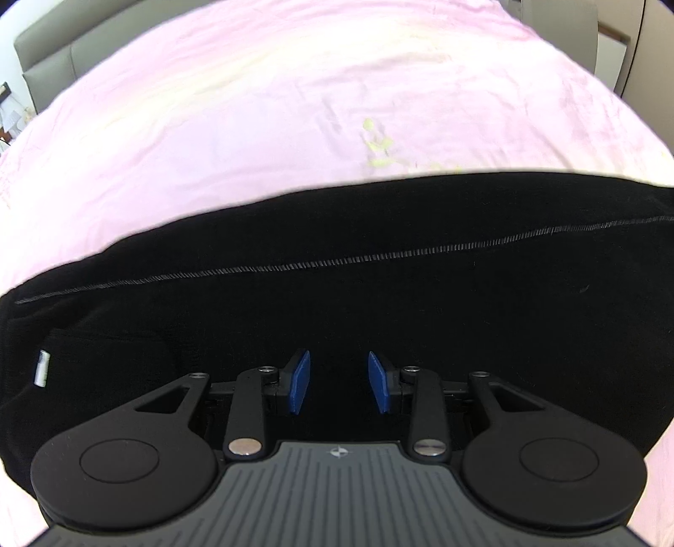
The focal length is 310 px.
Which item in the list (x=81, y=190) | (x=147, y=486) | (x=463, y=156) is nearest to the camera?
(x=147, y=486)

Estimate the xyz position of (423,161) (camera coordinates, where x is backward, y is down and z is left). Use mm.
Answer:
(-277, -114, -80)

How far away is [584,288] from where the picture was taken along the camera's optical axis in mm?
191

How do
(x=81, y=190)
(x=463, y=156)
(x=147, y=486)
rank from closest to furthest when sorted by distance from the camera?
1. (x=147, y=486)
2. (x=463, y=156)
3. (x=81, y=190)

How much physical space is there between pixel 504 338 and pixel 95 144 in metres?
0.665

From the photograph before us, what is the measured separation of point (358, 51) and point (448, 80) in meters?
0.165

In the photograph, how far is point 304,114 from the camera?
34.2 centimetres

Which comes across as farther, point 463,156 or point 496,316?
point 463,156

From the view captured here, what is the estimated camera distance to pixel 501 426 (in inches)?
2.53

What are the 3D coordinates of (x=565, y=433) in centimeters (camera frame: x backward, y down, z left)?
(-5.5, 3.7, -5.5)

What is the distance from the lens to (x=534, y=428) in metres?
0.060

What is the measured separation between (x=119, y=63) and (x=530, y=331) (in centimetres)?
96.4

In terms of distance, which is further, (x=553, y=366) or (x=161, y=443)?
(x=553, y=366)

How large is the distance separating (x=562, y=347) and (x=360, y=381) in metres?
0.143

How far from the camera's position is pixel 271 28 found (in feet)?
1.640

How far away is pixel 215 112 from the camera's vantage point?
0.378 metres

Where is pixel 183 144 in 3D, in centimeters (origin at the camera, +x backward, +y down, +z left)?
(-34.7, -18.0, 20.4)

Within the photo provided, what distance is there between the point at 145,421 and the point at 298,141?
1.024 ft

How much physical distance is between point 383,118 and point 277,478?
0.358m

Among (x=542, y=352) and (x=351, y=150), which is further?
(x=351, y=150)

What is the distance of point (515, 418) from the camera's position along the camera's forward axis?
0.066 m

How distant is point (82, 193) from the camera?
338 millimetres

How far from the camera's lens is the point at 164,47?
0.501 meters
